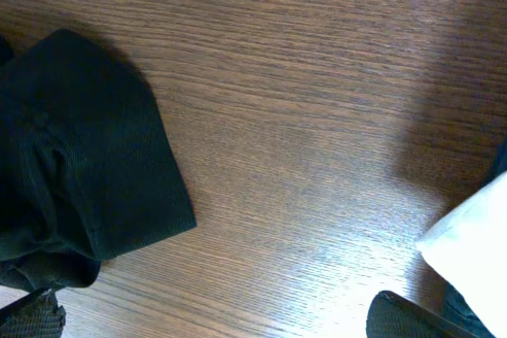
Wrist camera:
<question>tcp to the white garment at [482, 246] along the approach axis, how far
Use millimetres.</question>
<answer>48 millimetres</answer>
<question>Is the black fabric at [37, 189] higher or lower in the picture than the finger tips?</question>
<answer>higher</answer>
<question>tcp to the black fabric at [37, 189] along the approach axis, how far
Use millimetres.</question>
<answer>104 millimetres</answer>
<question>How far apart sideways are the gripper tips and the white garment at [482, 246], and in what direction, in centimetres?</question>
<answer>right by 11.6 centimetres</answer>
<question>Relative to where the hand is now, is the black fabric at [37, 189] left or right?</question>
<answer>left</answer>
